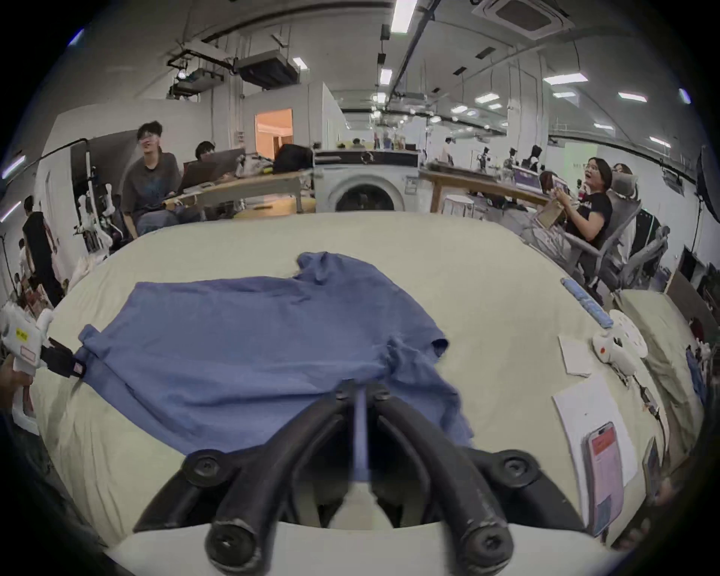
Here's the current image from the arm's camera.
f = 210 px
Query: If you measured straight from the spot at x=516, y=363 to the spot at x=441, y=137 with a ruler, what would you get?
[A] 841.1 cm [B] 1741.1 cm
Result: [A]
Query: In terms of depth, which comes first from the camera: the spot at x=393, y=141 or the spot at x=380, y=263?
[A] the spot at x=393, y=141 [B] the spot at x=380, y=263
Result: [B]
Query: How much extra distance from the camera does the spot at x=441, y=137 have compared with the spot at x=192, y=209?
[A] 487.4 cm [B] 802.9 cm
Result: [A]
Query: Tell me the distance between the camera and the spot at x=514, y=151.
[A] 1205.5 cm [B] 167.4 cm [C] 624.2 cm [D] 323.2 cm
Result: [D]
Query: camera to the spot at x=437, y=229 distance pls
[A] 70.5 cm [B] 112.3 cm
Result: [A]
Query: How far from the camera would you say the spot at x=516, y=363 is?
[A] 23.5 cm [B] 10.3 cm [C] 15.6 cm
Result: [A]
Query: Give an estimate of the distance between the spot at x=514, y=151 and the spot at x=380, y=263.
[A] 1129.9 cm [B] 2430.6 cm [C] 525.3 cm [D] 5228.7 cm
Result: [C]
